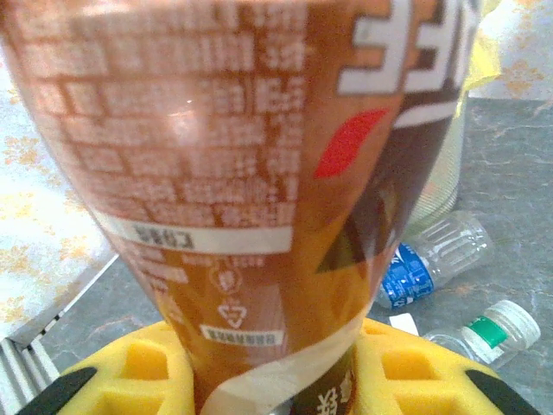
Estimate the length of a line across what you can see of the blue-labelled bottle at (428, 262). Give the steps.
Real size ~ 5.7 cm
Endpoints: (414, 237), (442, 286)
Apparent size = sqrt((442 - 414)**2 + (286 - 237)**2) = 56 px
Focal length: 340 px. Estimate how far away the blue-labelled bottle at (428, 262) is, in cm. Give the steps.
Depth = focal length * real size / apparent size = 340 * 5.7 / 56 = 34.6 cm
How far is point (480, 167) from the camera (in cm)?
46.3
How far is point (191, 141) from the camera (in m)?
0.043
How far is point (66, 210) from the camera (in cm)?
62.2
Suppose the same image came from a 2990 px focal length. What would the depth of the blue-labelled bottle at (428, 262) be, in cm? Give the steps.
Depth = focal length * real size / apparent size = 2990 * 5.7 / 56 = 304.3 cm
